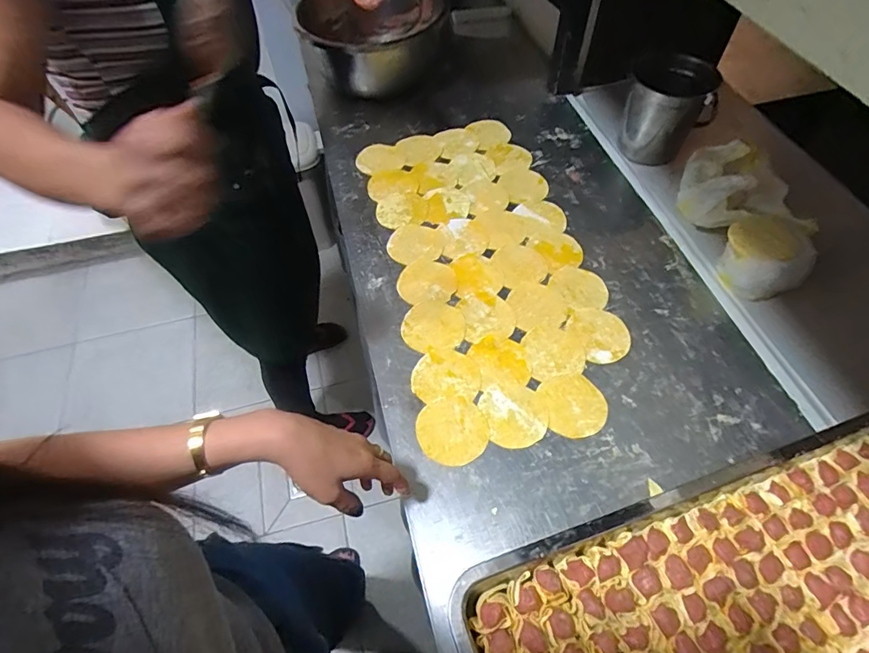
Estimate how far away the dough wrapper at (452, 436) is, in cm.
55.2
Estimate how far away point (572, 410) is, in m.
0.571
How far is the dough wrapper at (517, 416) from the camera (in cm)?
57.0
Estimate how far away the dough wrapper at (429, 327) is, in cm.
63.7
